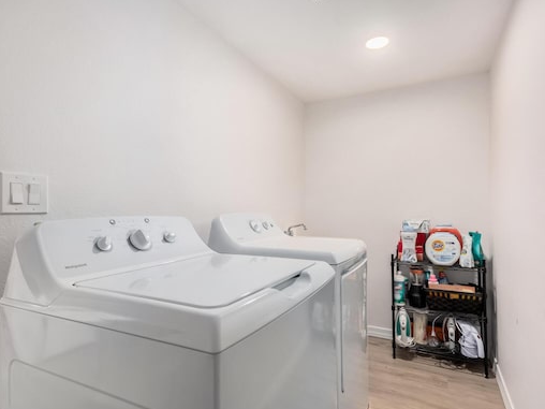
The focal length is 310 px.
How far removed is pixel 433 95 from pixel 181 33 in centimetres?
206

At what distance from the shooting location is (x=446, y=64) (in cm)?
231

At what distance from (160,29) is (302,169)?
71.6 inches

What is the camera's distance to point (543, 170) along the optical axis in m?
1.16

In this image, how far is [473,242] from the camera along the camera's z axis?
89.1 inches

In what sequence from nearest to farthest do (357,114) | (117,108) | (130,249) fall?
(130,249) → (117,108) → (357,114)

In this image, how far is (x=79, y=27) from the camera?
1169mm

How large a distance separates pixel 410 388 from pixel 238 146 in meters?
1.91

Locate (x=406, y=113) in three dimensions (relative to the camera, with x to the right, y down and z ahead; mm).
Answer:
(1156, -789, 2673)

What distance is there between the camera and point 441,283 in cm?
233

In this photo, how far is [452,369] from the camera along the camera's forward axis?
216cm

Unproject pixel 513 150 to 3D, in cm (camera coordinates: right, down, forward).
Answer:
(125, -28, 160)

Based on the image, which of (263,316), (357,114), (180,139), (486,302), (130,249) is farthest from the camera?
(357,114)

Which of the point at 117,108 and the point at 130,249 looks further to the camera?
the point at 117,108

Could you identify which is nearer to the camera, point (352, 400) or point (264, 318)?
point (264, 318)

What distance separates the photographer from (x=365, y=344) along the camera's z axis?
1641mm

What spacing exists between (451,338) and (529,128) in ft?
5.21

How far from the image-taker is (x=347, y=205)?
114 inches

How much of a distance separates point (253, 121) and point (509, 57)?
1548 mm

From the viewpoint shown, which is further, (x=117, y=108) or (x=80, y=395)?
(x=117, y=108)

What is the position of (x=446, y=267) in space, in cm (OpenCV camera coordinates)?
(131, 48, 231)

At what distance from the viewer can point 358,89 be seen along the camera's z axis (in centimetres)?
274

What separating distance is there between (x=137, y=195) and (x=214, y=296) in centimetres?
92
